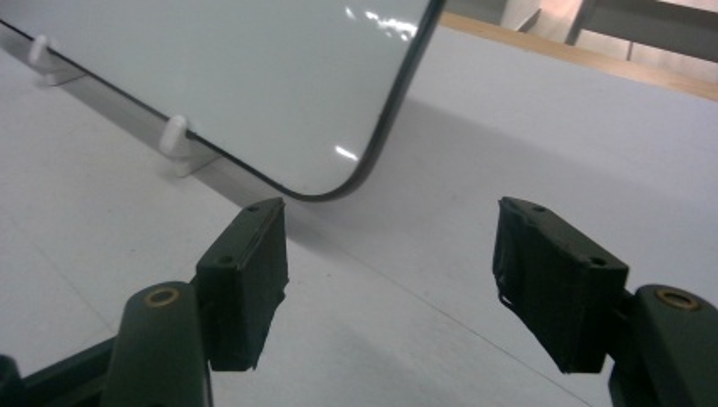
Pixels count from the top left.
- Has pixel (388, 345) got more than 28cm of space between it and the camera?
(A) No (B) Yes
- A
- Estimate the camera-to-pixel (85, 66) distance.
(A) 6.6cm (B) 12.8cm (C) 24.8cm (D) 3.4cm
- C
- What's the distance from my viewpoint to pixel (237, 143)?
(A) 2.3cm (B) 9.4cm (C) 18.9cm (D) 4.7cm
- C
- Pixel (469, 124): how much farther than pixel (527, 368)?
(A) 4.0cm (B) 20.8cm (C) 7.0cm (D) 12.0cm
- D
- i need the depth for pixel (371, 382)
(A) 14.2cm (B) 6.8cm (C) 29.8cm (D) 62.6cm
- A
